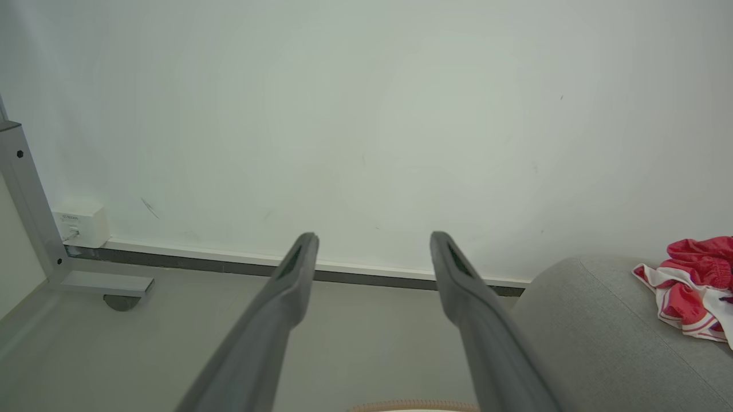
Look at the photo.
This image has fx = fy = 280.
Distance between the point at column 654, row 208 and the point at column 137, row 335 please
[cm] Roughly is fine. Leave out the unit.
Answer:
138
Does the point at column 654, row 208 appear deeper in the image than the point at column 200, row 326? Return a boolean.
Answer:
true
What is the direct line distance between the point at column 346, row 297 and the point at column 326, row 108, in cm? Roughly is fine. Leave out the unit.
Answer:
49
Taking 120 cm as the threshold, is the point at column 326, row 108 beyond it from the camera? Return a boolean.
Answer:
false
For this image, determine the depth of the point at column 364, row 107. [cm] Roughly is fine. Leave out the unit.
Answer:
58
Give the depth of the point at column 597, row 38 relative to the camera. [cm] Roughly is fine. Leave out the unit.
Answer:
55
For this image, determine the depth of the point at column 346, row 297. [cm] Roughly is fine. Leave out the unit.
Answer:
77
